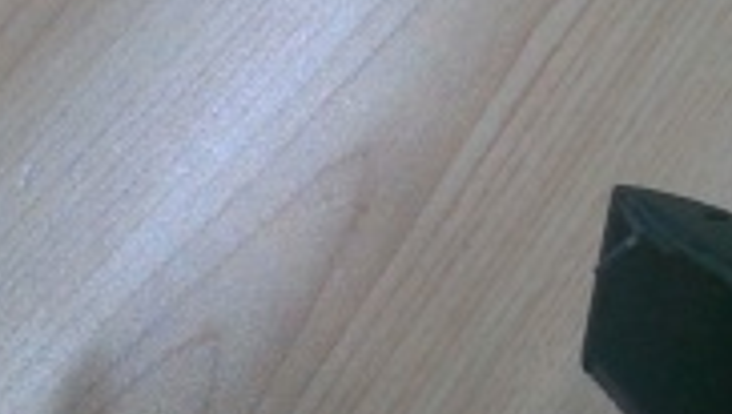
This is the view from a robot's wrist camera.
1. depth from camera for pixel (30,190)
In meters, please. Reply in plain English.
It's about 0.140 m away.
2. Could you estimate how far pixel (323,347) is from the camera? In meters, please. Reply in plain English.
Roughly 0.138 m from the viewpoint.
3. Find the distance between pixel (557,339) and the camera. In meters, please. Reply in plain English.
The depth is 0.144 m.
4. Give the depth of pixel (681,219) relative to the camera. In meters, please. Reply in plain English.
I'd estimate 0.097 m.
